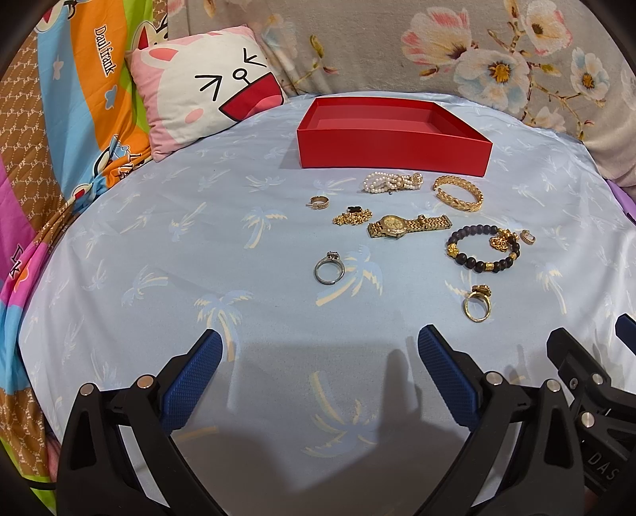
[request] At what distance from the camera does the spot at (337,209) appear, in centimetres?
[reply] 21.6
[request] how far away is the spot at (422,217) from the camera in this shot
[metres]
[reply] 0.189
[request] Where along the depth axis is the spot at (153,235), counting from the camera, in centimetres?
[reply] 21.8
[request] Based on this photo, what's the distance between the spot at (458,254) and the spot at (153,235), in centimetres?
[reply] 28.8
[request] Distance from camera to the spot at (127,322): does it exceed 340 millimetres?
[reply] Nope
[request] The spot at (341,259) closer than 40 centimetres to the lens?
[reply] Yep
